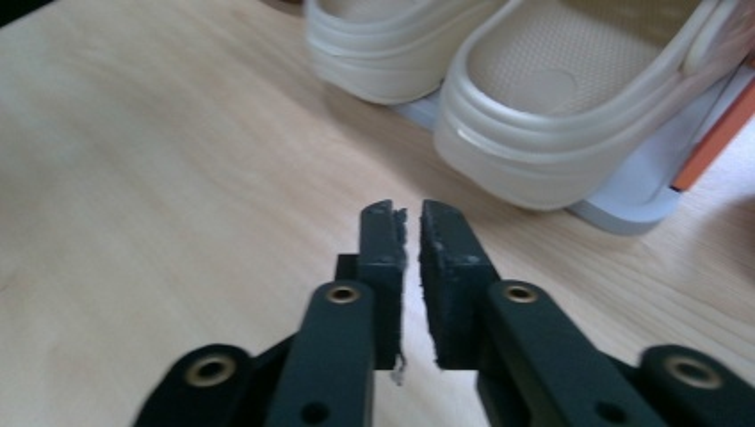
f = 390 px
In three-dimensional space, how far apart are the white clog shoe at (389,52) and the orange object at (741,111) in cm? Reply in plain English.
Just about 15.7 cm.
